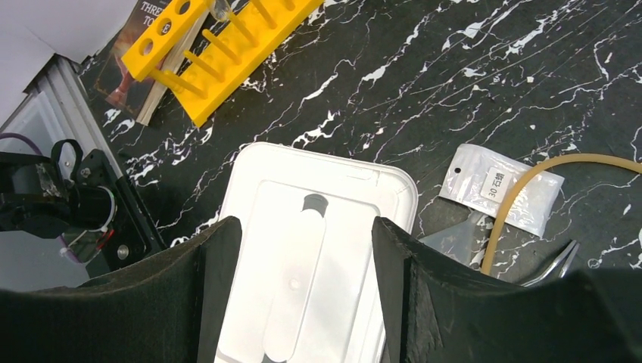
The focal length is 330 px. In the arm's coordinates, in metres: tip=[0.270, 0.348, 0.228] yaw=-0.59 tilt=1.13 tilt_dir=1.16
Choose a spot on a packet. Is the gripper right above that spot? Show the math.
Packet: at (502, 189)
Where the gripper would land: (381, 243)
Error right in the image: about 0.116 m
Error up in the image: about 0.045 m
Image right, in the arm's axes = (cos(yaw), sin(yaw)) = (cos(-0.59), sin(-0.59)) = (0.831, -0.556)
Image up, in the arm's axes = (-sin(yaw), cos(yaw)) = (0.556, 0.831)
Move = error right * image right + error up * image up = 0.116 * (0.831, -0.556) + 0.045 * (0.556, 0.831) = (0.121, -0.027) m
New position = tip + move = (0.270, 0.348) + (0.121, -0.027) = (0.391, 0.321) m
Distance to move = sqrt(0.121^2 + (-0.027)^2) = 0.124 m
Lined up (within 0.02 m)? 0.124 >= 0.02, so no
